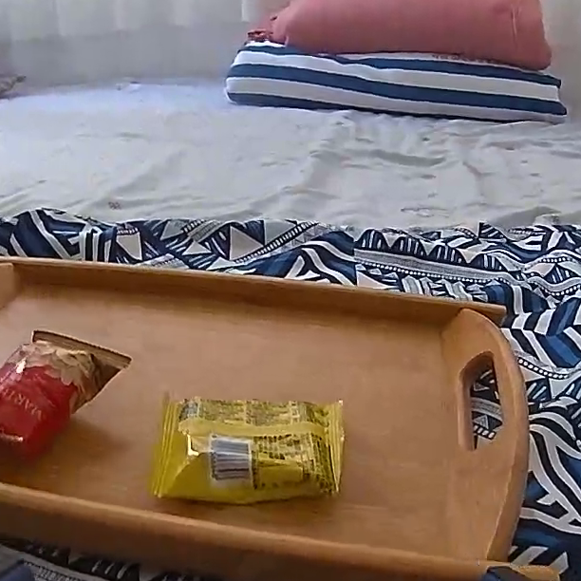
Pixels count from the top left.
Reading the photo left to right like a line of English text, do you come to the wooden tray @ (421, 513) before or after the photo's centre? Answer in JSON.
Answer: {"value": "after"}
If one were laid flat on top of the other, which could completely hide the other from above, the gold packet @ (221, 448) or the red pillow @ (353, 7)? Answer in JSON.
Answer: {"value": "the red pillow"}
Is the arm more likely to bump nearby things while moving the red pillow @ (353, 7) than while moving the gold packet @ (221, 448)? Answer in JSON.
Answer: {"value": "yes"}
